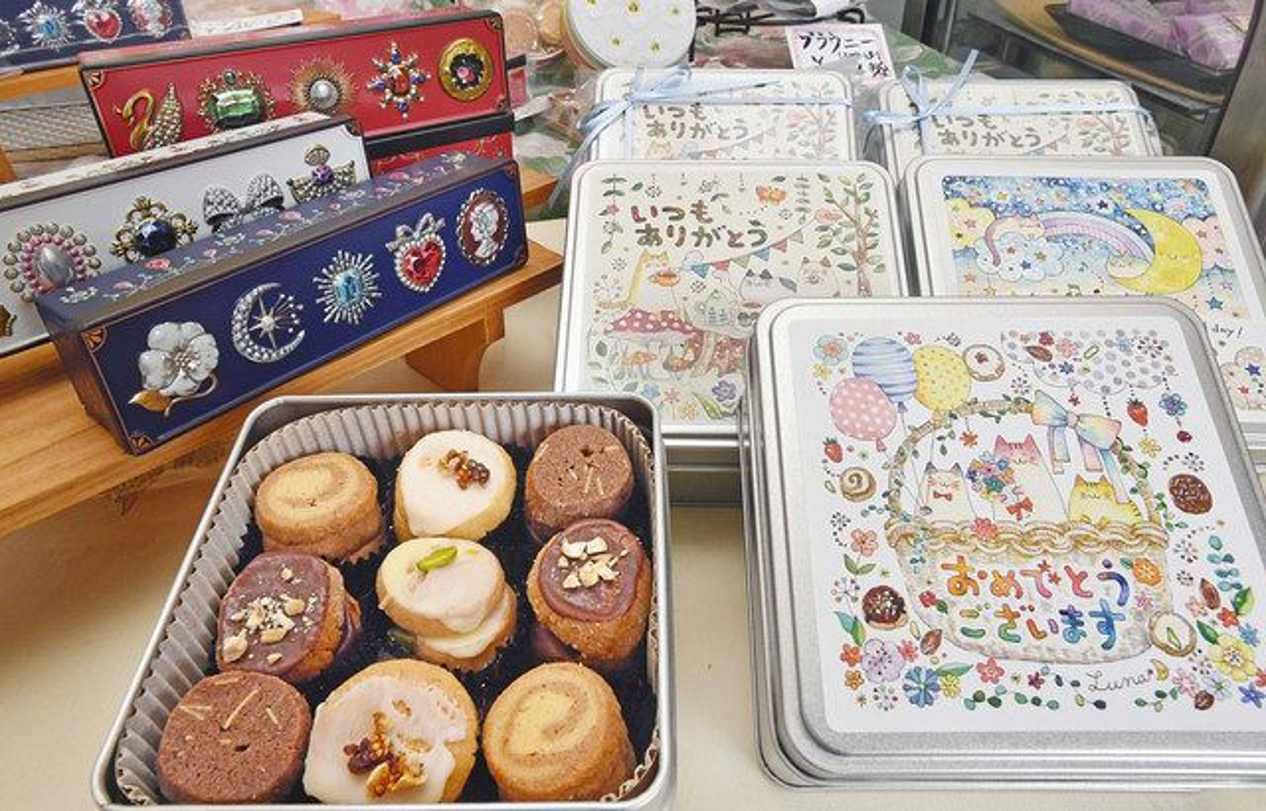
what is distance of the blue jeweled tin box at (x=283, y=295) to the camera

383 millimeters.

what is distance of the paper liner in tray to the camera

377 millimeters.

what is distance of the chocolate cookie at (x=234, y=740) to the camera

299 millimeters.

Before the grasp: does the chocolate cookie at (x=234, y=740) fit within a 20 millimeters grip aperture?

Nope.

